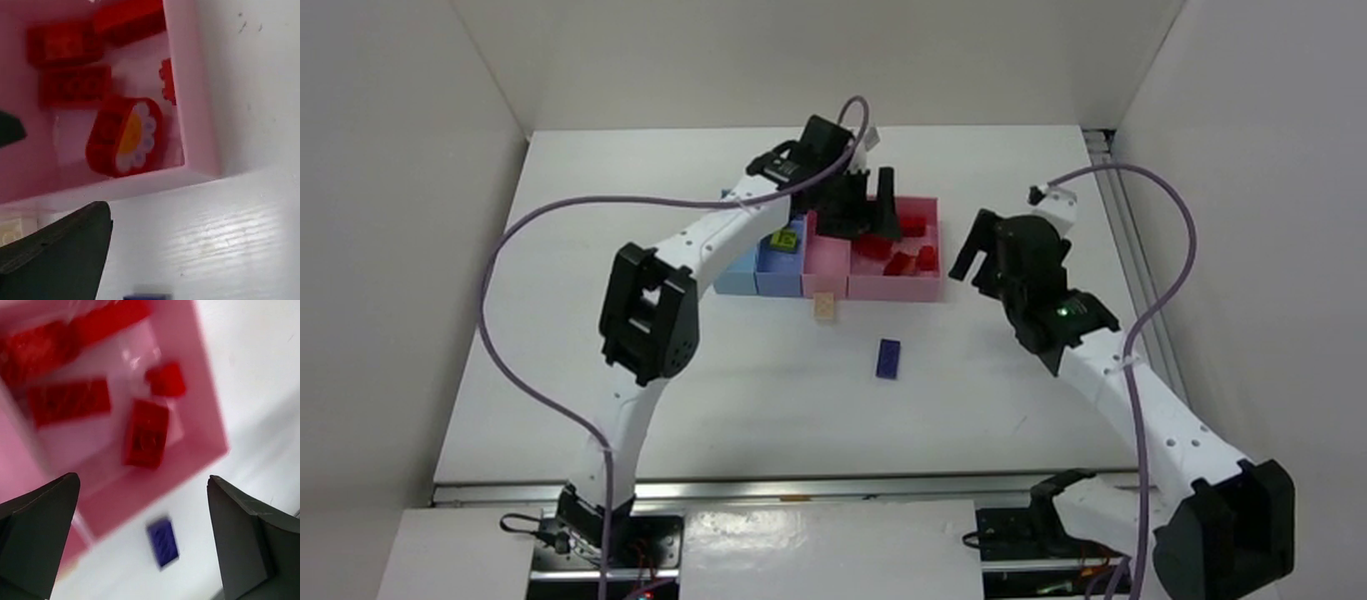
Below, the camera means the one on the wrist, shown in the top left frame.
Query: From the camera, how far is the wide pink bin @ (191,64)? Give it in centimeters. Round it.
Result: around 31 centimeters
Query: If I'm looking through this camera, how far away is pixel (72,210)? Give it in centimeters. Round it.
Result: around 38 centimeters
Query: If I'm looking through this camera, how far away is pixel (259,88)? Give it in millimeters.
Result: around 324 millimeters
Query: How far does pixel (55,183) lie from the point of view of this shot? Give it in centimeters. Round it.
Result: around 38 centimeters
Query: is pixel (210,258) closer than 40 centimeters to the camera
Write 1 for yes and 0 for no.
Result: 1
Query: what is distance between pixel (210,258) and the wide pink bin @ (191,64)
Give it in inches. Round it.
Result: around 6 inches
